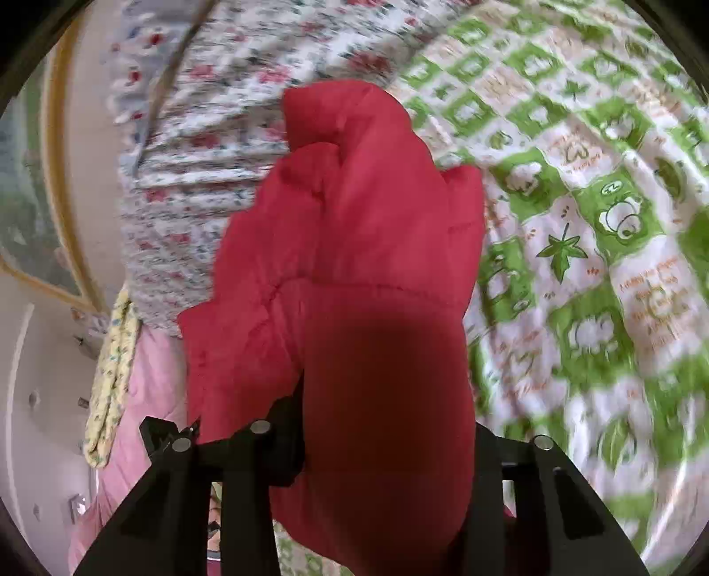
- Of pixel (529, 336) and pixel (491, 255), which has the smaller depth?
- pixel (529, 336)
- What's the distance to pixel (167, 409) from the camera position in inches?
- 25.1in
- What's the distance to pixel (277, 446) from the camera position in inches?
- 2.9in
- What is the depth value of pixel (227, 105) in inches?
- 9.8in
